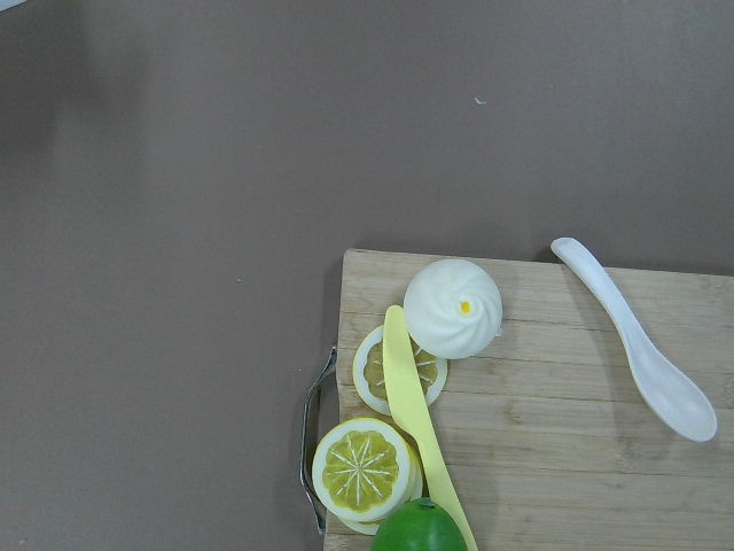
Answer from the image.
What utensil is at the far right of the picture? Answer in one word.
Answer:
Spoon
quick q: the spoon at (637,338) under 20 centimeters from the cam? (yes/no)
Answer:
No
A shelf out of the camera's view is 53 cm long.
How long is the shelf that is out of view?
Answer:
The shelf is 53 cm long.
Is distance camera to the bun at (455,303) smaller than 40 centimeters? (yes/no)
Answer:
Yes
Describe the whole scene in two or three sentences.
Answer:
A wooden board with a metal handle sits on a plain grey-brown surface. On it are a white spoon, a pale yellow knife, a round white bun-like item with a swirled top, some lemon slices and a round green item at the bottom edge. The left and upper parts of the surface are mostly empty.
Which is at a greater distance from the camera, the spot at pixel (454,226) or the spot at pixel (376,449)?
Answer:
It's the spot at pixel (454,226).
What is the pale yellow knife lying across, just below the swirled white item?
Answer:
The knife is lying across a lemon slice.
